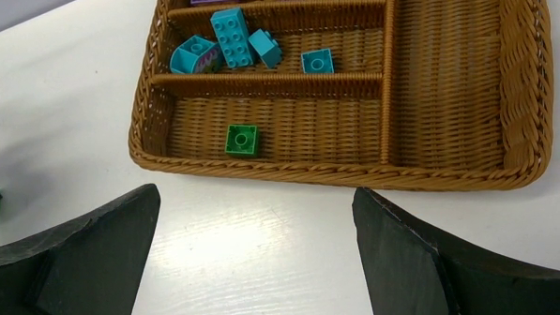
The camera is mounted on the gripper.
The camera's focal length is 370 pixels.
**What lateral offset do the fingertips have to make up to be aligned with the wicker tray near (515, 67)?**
9.1 in right, approximately.

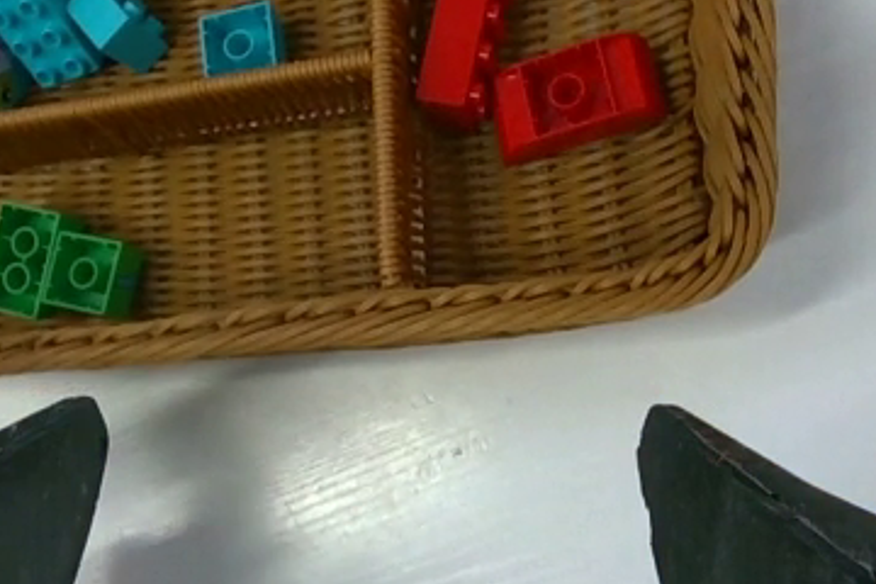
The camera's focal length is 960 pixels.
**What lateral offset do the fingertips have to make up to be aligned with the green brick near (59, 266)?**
5.6 in left, approximately.

